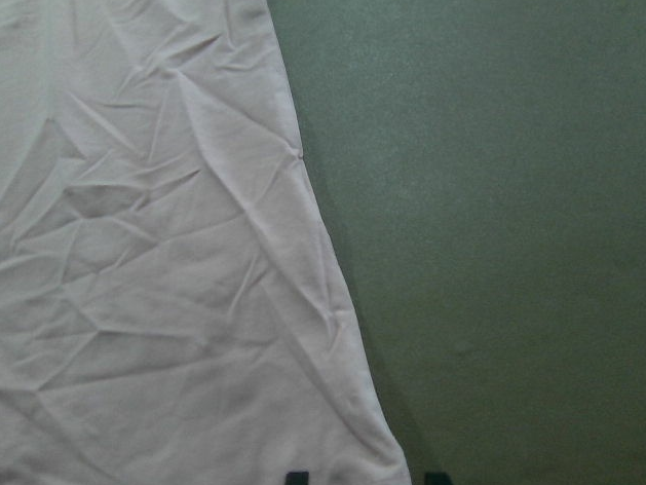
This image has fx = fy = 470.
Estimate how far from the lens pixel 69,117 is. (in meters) ~0.224m
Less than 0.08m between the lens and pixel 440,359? nope
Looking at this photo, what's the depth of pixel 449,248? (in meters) ~0.181m
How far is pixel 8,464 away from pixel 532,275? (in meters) ~0.205m
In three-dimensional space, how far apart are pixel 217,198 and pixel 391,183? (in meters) ~0.073m
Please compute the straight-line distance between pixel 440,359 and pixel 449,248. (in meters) ~0.042m
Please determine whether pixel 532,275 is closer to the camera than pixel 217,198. yep
